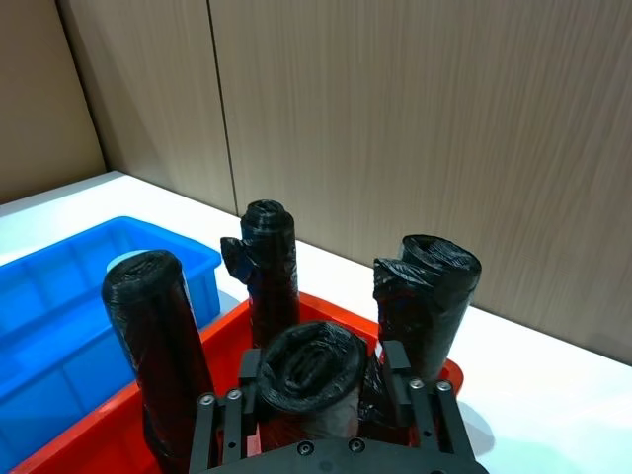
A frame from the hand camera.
- Estimate the real-world distance between the point at 581,72 and the point at 429,364. No need to be exact.
- 24 centimeters
- What depth would a depth sensor at the camera report for the point at 437,116? No need to be exact.
- 37 centimeters
- Depth to the point at 429,364, please. No need to be exact.
- 23 centimeters
- Tell me how far into the scene the point at 551,352 sits, measured from the camera. No need to be exact.
- 37 centimeters
- Would you say the point at 64,265 sits under 66 centimeters away from the camera? Write 1 for yes and 0 for no.
- 1
- Kindly provide the distance between the point at 437,116 and the point at 551,352. No need to be exact.
- 25 centimeters
- Quick check: how far is the point at 65,173 from the point at 199,272? No need to be exact.
- 57 centimeters
- Please verify whether the lens is less than 13 centimeters from the point at 581,72. Write 1 for yes and 0 for no.
- 0
